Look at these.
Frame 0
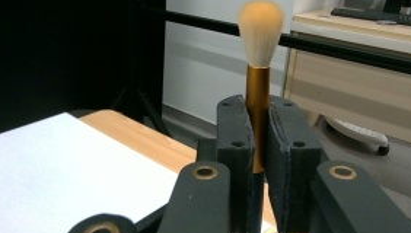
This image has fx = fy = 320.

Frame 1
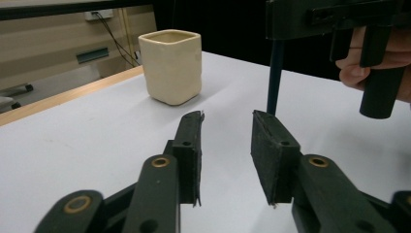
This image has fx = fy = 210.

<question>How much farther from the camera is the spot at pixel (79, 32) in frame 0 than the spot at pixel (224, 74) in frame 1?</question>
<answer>1.04 meters</answer>
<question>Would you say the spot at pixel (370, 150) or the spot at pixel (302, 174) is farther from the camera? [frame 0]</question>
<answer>the spot at pixel (370, 150)</answer>
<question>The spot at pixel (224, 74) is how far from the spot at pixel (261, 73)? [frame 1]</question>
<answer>0.09 meters</answer>
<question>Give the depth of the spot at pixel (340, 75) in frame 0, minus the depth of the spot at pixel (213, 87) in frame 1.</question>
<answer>0.87 meters</answer>
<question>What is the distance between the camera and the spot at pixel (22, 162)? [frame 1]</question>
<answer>0.26 meters</answer>
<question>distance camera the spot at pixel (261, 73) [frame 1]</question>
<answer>0.49 meters</answer>
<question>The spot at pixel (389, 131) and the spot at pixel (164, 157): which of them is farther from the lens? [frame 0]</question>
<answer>the spot at pixel (389, 131)</answer>
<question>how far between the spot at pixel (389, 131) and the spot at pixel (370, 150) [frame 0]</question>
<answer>0.57 meters</answer>
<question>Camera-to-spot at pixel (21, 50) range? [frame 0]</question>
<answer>1.38 meters</answer>
